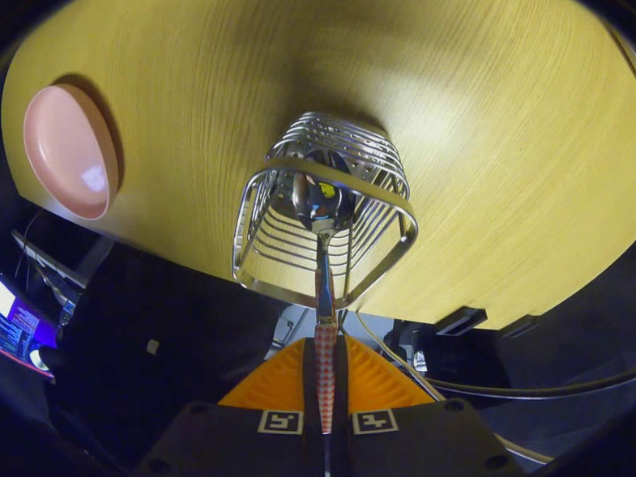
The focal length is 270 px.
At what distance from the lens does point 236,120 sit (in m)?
0.19

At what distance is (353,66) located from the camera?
0.465ft

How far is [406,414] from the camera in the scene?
61 millimetres

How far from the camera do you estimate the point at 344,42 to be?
0.13 meters

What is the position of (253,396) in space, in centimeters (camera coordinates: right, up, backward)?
(-2.5, -6.8, -8.1)

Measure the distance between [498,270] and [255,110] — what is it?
0.32 m

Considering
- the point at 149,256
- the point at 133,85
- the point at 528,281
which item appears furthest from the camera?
the point at 149,256

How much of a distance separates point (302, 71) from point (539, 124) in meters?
0.19

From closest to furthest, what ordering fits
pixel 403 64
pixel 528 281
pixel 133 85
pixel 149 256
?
pixel 403 64 < pixel 133 85 < pixel 528 281 < pixel 149 256

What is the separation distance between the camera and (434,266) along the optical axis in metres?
0.28

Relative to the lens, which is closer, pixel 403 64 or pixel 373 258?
pixel 403 64

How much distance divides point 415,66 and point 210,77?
0.496ft

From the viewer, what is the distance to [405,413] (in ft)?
0.20

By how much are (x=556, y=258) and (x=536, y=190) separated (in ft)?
0.46

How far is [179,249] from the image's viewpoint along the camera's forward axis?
335mm

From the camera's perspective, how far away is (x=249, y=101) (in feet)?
0.57

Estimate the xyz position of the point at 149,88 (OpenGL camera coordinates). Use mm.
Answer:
(-152, 152, -163)

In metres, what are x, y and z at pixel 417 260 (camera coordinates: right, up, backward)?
(0.109, -0.028, -0.277)

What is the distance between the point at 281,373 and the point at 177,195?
0.797 ft

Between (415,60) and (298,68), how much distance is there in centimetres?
8.0

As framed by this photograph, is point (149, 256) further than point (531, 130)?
Yes

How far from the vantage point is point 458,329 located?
36.8 centimetres

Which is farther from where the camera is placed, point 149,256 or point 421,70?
point 149,256
